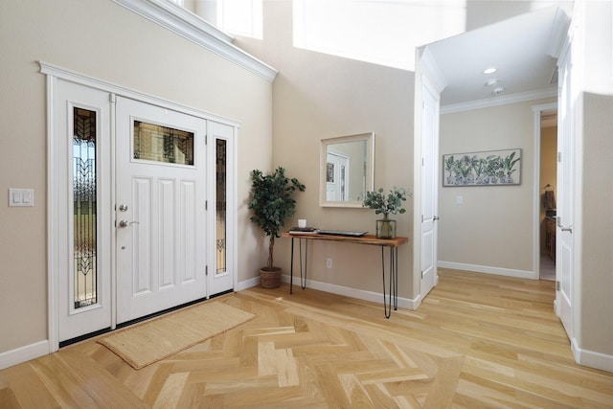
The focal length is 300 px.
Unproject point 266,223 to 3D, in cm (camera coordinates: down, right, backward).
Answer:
(24, -49, -366)

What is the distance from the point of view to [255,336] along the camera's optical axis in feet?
7.89

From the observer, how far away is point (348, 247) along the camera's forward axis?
339 cm

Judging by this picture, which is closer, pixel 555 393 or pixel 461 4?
pixel 555 393

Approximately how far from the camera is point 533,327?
2.60 m

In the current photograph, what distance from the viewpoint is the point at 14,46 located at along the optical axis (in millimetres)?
1959

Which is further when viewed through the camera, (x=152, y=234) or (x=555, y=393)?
(x=152, y=234)

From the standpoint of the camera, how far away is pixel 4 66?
191 cm

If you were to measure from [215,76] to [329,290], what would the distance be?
2.77m

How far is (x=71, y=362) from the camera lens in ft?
6.56

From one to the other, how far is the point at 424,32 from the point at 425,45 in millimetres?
123

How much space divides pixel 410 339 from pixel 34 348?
2706 mm

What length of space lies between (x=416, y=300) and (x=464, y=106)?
3.16m

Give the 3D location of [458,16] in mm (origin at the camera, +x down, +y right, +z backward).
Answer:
(-1663, 1345, -2635)

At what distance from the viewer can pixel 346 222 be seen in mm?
3408

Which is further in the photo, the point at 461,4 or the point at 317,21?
the point at 317,21

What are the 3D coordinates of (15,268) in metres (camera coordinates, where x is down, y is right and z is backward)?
(0.43, -1.94, -1.98)

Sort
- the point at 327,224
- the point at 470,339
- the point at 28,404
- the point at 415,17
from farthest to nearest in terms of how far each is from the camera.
the point at 327,224 → the point at 415,17 → the point at 470,339 → the point at 28,404

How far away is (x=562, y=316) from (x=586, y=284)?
34.6 inches

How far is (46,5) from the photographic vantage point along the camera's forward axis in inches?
82.4

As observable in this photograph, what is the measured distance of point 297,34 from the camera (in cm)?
375

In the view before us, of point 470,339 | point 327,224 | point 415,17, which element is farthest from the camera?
point 327,224

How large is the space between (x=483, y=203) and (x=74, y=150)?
16.2ft
